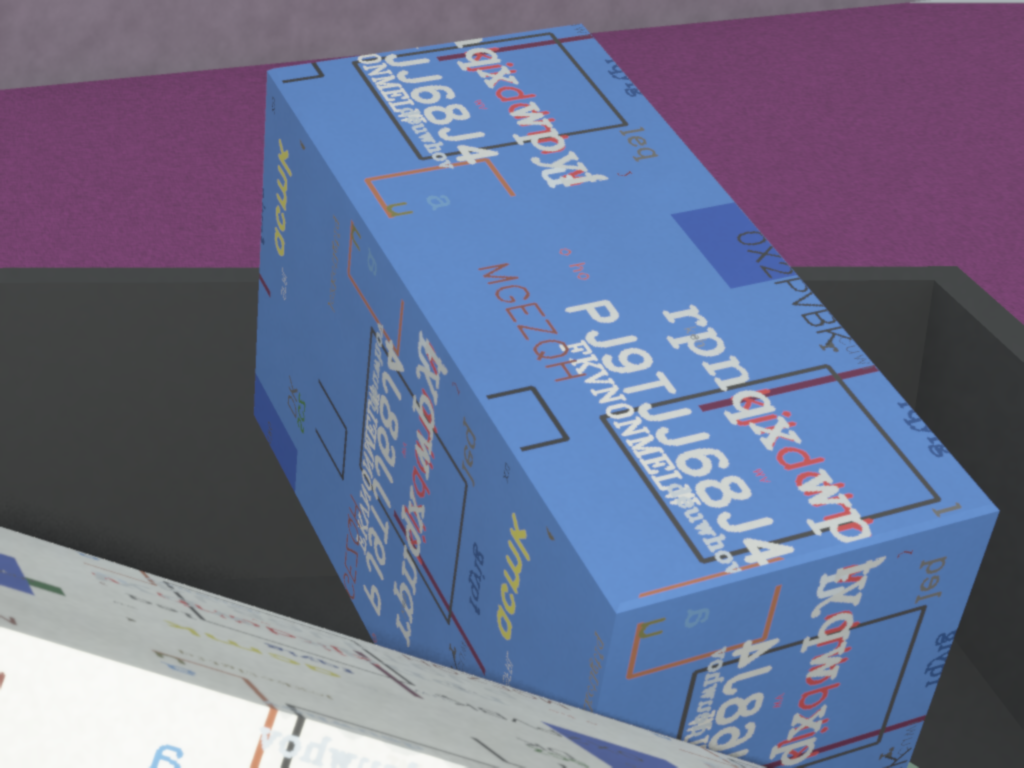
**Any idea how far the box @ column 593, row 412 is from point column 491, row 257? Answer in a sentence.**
I'd say 3.6 cm.

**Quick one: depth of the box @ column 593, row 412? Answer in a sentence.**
It's about 28.3 cm away.

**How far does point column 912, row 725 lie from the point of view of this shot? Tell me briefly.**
Looks like 30.5 cm.

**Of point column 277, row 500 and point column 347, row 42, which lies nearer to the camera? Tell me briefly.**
Point column 277, row 500, I think.

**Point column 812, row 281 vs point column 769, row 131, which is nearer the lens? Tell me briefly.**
Going with point column 812, row 281.

